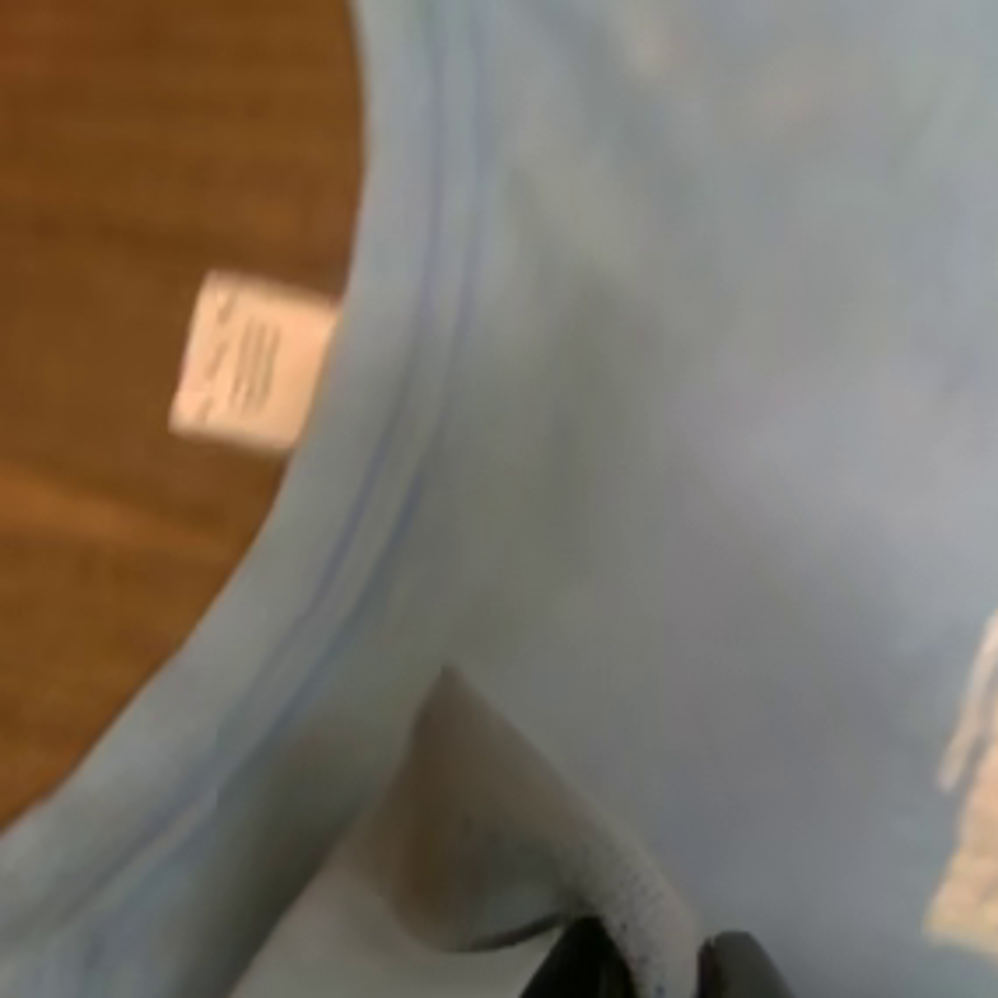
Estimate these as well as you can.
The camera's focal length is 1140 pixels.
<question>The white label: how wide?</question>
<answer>23 millimetres</answer>
